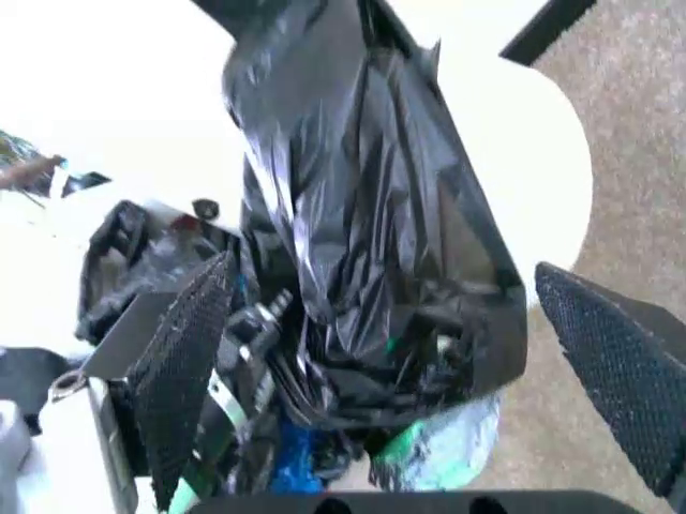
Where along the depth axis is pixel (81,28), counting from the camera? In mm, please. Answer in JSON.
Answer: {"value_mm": 527}
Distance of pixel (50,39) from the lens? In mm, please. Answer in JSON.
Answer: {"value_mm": 538}
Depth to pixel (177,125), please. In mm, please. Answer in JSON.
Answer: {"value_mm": 657}
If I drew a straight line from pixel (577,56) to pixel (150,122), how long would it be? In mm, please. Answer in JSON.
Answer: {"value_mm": 721}
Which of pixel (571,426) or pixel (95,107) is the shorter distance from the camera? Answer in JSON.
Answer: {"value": "pixel (571,426)"}
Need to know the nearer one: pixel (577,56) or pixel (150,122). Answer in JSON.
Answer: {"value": "pixel (577,56)"}
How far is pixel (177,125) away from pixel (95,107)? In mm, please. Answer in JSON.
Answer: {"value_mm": 138}
